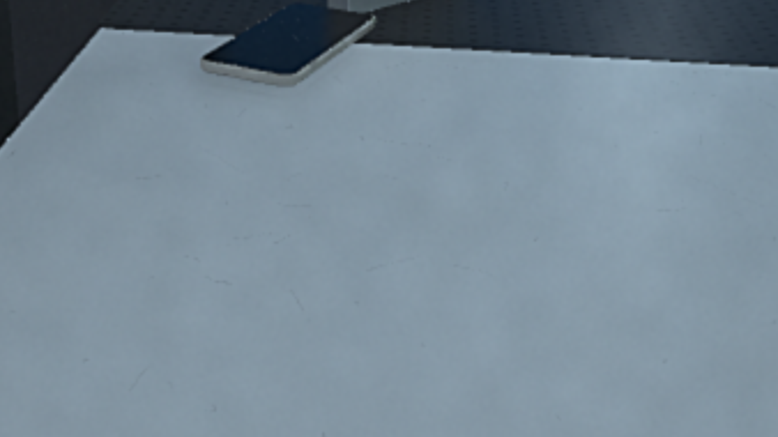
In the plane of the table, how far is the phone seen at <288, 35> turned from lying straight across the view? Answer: 69 deg
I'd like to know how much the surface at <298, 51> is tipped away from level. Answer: 0 deg
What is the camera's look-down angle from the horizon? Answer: 28 deg
